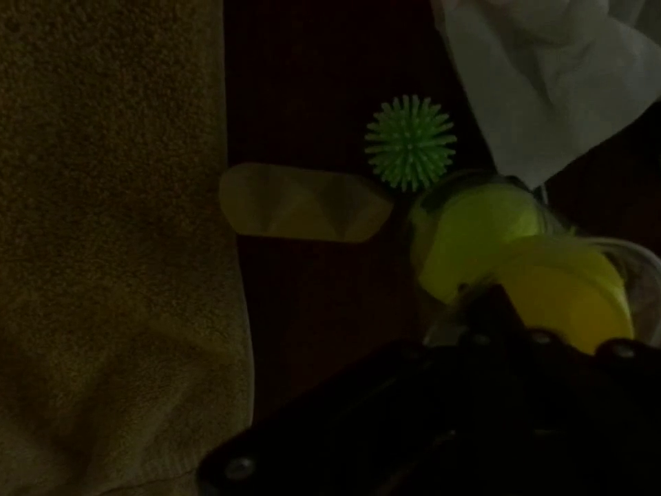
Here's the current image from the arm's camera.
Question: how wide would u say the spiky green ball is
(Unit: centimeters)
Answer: Approximately 3.7 cm

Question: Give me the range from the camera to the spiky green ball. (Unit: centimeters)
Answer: Approximately 21.7 cm

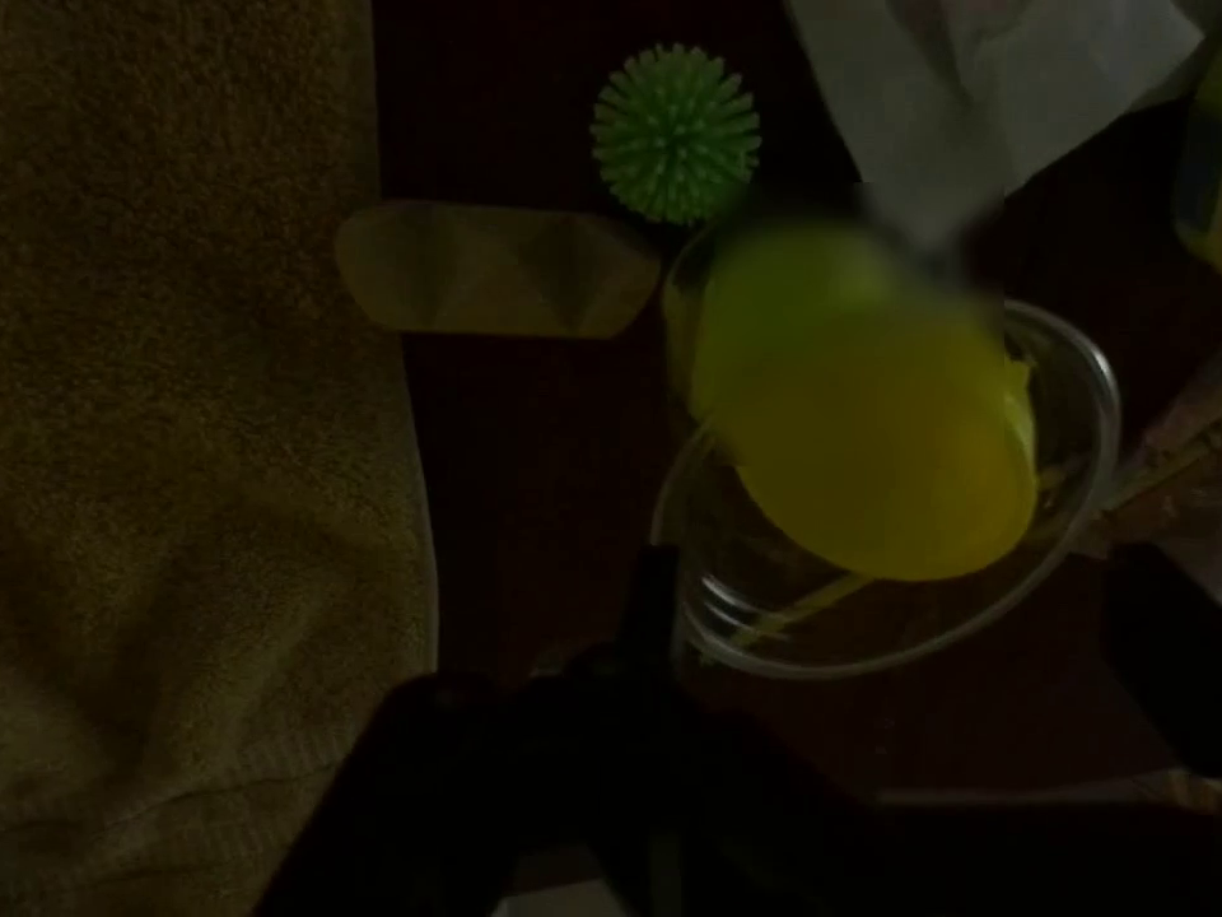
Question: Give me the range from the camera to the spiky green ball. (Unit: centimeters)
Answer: Approximately 21.9 cm

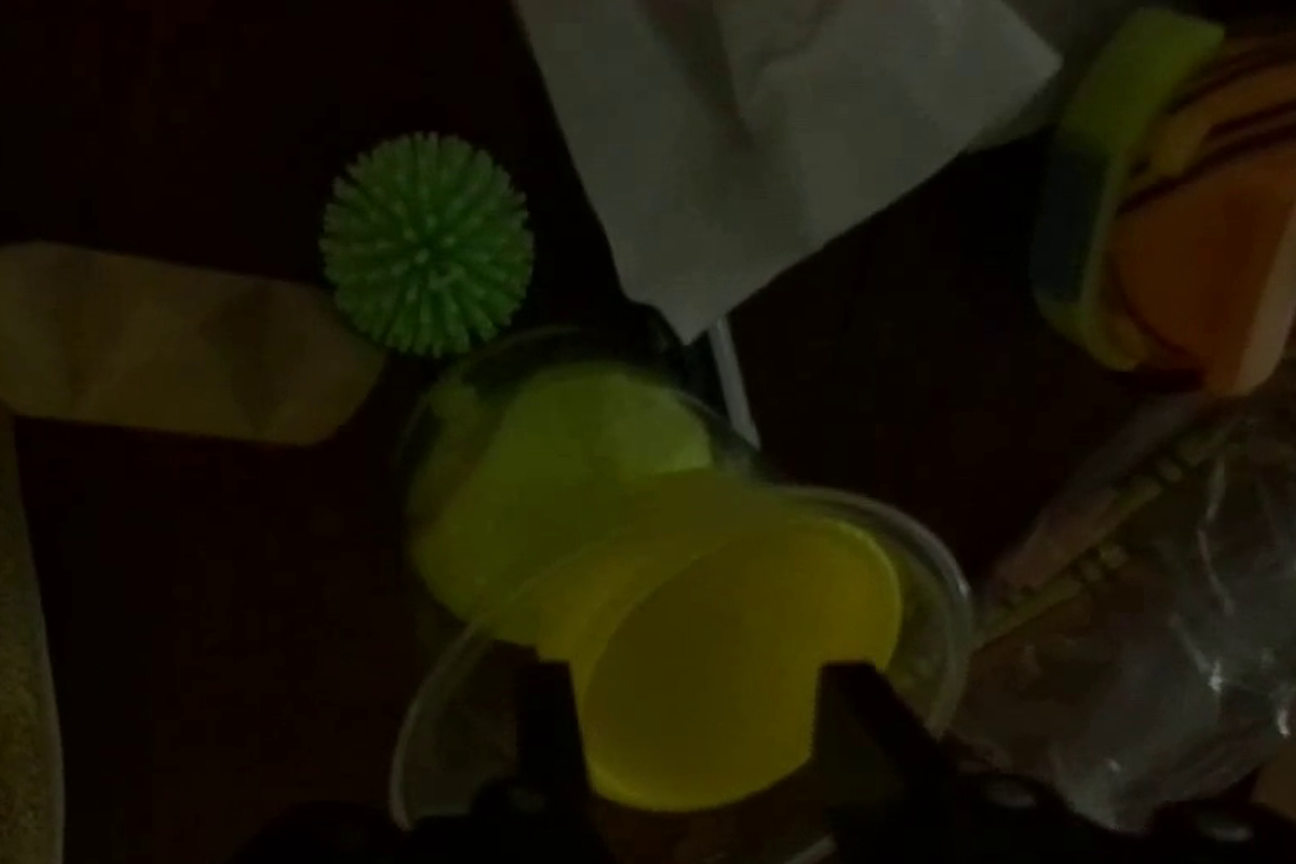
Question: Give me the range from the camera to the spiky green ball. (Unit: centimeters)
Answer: Approximately 22.1 cm

